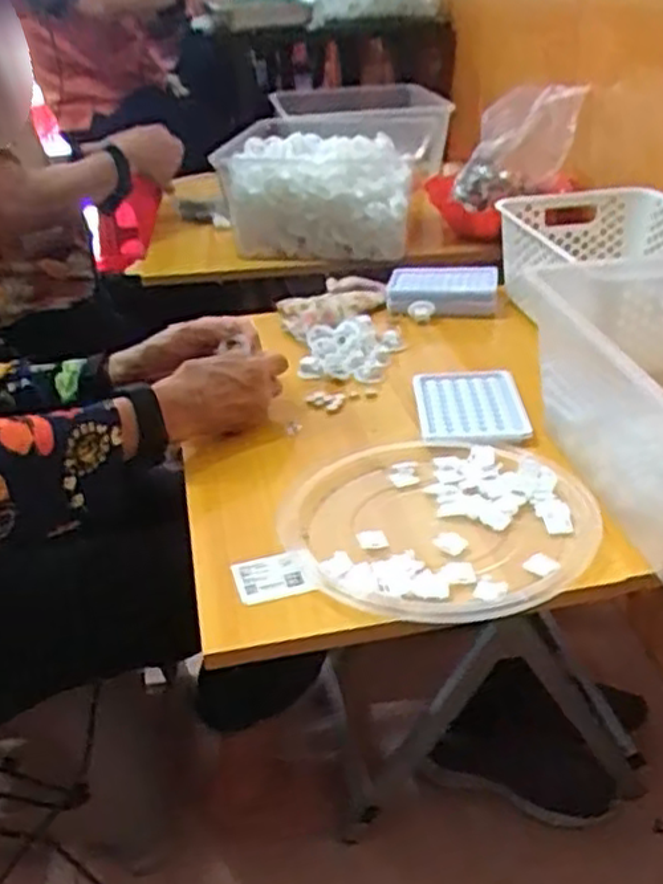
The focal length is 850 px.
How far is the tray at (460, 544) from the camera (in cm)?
64.3
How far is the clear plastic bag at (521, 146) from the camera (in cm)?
122.5
